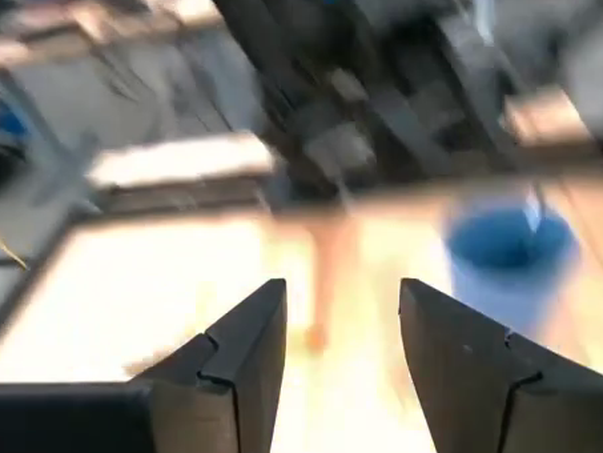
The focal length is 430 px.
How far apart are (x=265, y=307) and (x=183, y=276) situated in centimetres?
45.5

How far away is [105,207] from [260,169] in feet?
0.783

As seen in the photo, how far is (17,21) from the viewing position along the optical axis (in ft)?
6.687

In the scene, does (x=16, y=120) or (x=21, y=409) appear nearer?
(x=21, y=409)

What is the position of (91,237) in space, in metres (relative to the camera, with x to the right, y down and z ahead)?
(-0.303, 0.016, 0.622)

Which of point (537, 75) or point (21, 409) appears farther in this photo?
point (537, 75)

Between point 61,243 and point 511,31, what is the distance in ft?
2.024

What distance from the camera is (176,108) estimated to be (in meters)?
2.816

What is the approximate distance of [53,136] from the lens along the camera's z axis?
8.514 feet

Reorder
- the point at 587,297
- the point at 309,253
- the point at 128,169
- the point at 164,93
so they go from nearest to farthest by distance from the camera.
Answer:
1. the point at 587,297
2. the point at 309,253
3. the point at 128,169
4. the point at 164,93

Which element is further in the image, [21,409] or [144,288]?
[144,288]

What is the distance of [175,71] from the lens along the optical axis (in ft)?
8.725

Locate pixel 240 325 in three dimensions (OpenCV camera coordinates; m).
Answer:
(-0.011, 0.018, 0.079)

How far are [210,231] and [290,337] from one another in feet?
0.691

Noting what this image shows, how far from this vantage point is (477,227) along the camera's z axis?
0.323 meters

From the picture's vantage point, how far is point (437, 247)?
0.464 metres

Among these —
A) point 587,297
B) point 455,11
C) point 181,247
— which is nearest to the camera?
point 455,11

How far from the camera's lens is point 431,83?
0.927 ft

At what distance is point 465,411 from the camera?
0.071 m

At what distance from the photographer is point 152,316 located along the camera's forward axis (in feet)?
1.589

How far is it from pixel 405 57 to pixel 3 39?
2358mm

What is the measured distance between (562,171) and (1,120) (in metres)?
3.203

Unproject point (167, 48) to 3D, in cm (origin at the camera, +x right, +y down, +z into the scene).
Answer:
(-80.9, -106.9, 258.6)
